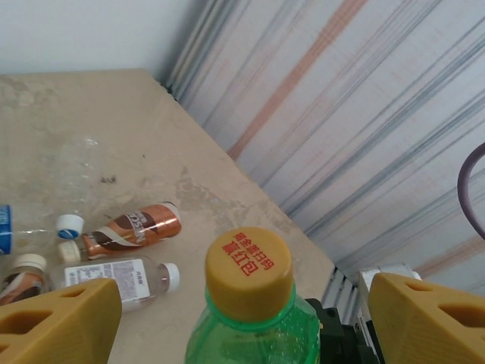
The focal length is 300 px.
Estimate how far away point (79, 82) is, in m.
0.61
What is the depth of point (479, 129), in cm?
54.5
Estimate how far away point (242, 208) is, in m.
0.65
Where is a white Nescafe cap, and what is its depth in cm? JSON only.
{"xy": [34, 261], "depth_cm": 33.5}
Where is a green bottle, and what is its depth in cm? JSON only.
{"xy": [255, 321], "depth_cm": 9.7}
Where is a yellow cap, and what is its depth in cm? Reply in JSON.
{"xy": [248, 261], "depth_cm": 9.8}
